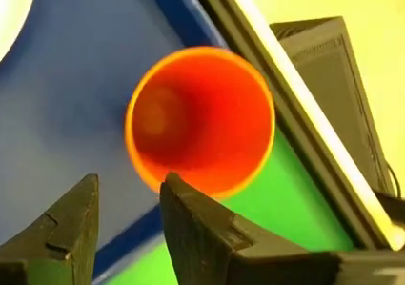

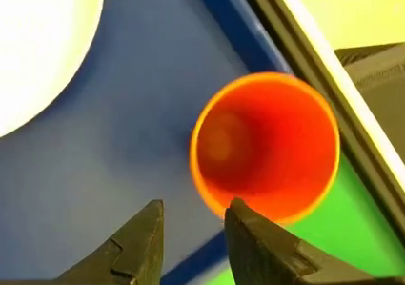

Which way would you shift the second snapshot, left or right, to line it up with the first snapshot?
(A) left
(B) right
A
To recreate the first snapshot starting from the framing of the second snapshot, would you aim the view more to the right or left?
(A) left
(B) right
B
